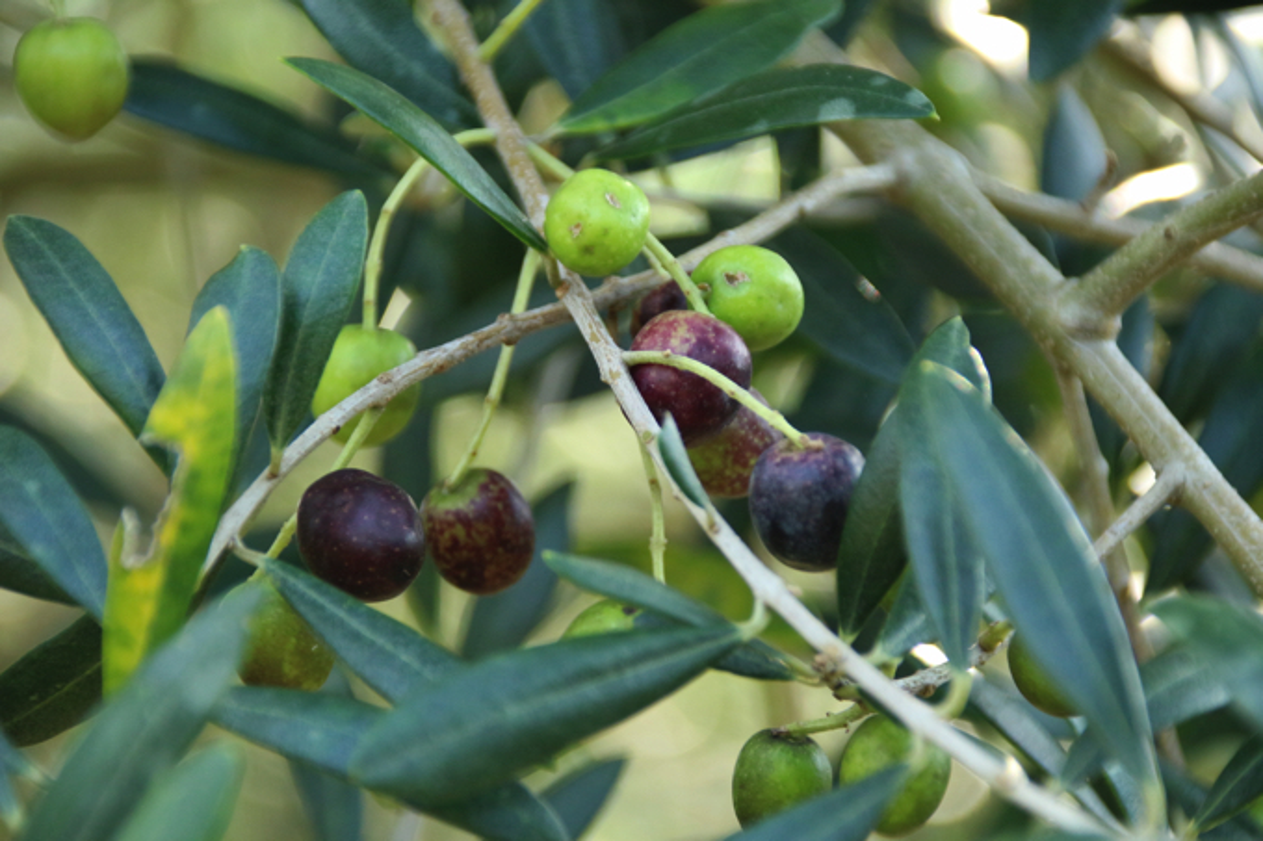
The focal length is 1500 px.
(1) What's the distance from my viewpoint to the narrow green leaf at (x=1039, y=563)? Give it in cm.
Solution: 14 cm.
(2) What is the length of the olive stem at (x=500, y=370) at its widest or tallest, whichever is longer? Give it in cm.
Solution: 3 cm.
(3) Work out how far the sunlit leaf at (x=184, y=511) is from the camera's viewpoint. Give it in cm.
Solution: 15 cm.
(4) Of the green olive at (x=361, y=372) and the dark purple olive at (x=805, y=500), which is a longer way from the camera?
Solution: The green olive.
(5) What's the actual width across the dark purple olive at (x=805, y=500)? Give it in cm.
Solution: 1 cm.
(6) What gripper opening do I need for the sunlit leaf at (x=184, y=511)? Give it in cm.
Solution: 1 cm.
